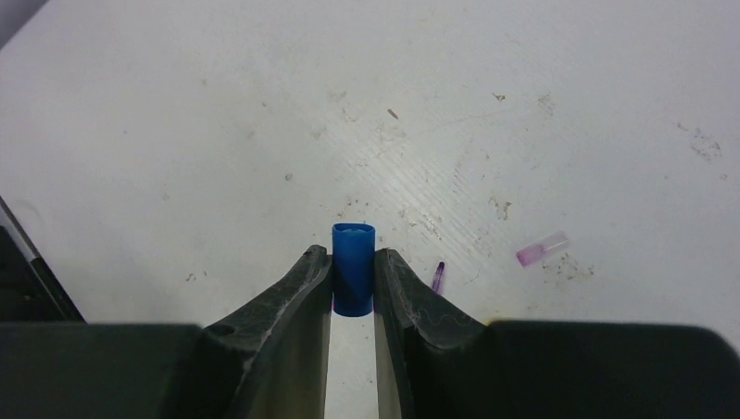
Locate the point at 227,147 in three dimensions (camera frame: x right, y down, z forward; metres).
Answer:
(-0.137, -0.059, 0.381)

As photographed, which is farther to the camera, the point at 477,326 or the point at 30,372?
the point at 477,326

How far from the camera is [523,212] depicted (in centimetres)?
33.0

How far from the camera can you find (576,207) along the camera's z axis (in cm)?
32.4

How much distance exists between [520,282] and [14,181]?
51.7 centimetres

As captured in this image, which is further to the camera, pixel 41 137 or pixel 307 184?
pixel 41 137

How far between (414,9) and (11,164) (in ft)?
1.488

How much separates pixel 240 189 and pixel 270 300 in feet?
0.987

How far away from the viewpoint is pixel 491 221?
0.333m

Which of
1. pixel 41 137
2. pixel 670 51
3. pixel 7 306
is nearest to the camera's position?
pixel 670 51

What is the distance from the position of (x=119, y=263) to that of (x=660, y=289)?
46.9cm

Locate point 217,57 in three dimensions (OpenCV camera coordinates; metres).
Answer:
(-0.154, -0.153, 0.398)

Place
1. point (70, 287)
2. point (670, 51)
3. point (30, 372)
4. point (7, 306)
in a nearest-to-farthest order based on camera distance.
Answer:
point (30, 372)
point (670, 51)
point (7, 306)
point (70, 287)

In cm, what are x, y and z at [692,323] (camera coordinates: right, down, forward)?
(23.8, 8.4, 30.0)

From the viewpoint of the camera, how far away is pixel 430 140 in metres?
0.351

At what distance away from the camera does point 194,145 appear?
388 mm

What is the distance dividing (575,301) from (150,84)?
17.50 inches

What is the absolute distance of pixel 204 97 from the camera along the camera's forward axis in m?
0.393

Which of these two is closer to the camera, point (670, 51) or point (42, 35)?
point (670, 51)

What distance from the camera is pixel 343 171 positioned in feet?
1.179

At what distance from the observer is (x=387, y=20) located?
37.3 centimetres

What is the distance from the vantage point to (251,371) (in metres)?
0.048

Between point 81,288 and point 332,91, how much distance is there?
312mm
